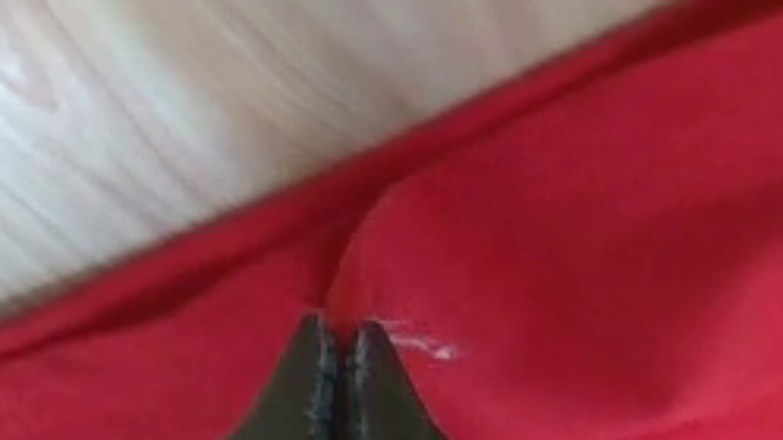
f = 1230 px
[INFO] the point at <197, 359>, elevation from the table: 0.0 centimetres
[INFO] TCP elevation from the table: 3.8 centimetres
